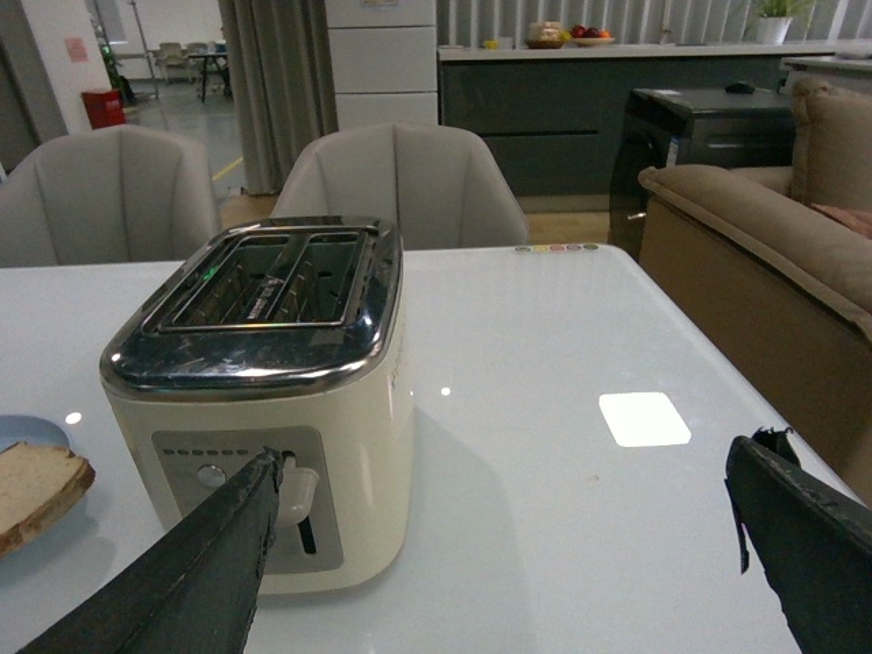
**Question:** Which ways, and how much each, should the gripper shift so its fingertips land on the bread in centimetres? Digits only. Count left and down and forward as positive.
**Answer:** [30, 22, 21]

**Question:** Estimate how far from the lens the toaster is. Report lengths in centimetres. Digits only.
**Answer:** 28

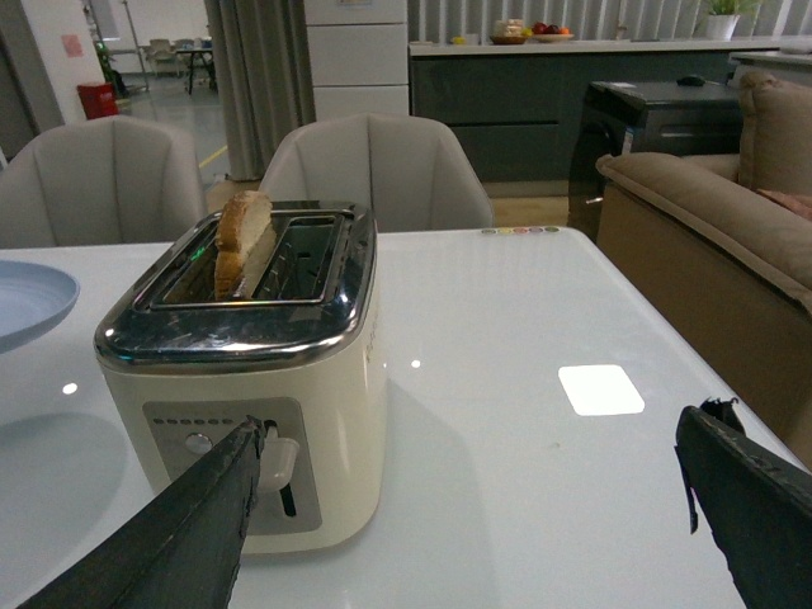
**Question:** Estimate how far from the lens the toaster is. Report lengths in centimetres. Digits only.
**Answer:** 26

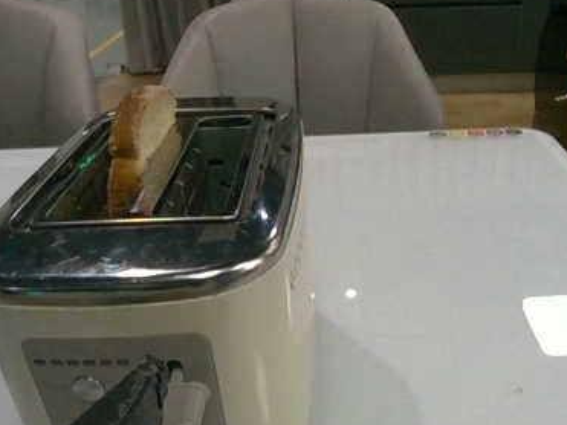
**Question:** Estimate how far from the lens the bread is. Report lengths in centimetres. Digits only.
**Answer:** 35

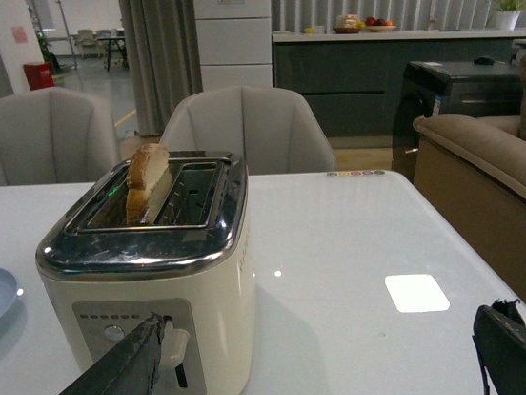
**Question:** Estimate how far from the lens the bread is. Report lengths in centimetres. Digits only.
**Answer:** 35

